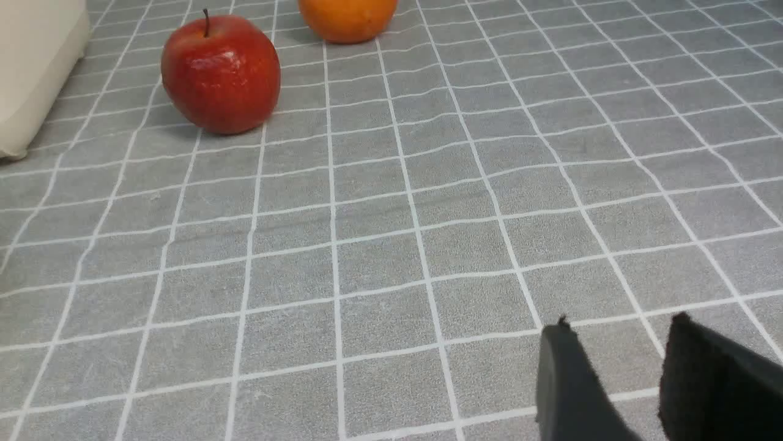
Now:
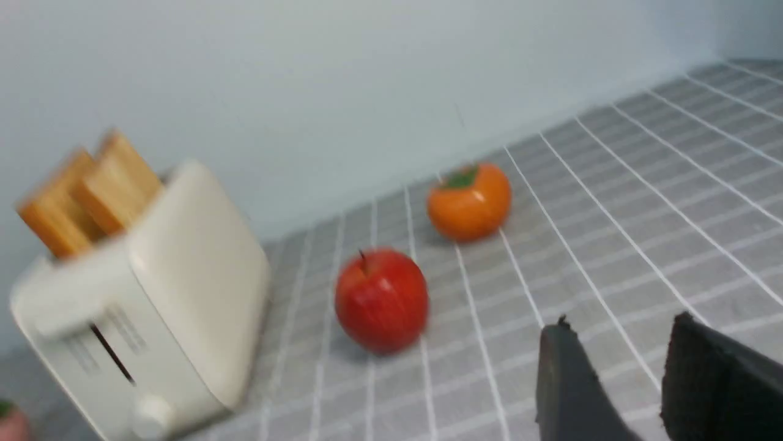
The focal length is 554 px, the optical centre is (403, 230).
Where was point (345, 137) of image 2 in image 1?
out of view
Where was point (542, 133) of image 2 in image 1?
out of view
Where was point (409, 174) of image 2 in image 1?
out of view
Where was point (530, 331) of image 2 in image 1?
[382, 136]
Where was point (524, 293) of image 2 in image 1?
[386, 101]
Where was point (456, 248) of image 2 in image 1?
[323, 47]
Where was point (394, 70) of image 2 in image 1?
out of view
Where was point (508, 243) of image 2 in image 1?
[382, 54]
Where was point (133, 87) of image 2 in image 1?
out of view
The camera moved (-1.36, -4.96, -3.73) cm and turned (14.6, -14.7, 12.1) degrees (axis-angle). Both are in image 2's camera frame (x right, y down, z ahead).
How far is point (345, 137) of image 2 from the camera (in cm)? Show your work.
Match in image 1: out of view, so can't triangulate
Depth by eye ≈ 77.7 cm
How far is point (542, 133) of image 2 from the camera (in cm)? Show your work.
Match in image 1: out of view, so can't triangulate
Depth by eye ≈ 76.1 cm
